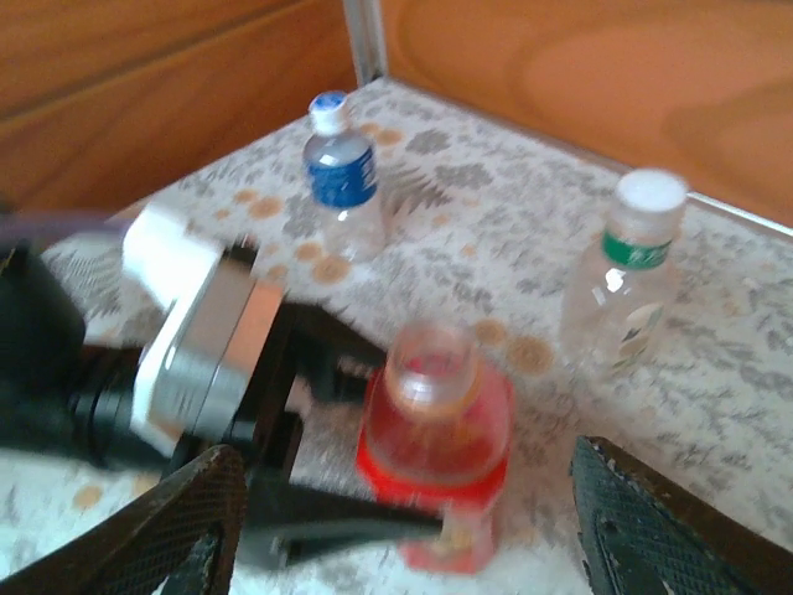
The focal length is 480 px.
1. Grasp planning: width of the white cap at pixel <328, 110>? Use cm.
3.1 centimeters
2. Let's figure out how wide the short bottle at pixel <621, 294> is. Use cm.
6.3 centimeters
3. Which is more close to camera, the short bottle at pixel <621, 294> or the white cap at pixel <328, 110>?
the short bottle
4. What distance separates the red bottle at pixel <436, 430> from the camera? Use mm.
164 millimeters
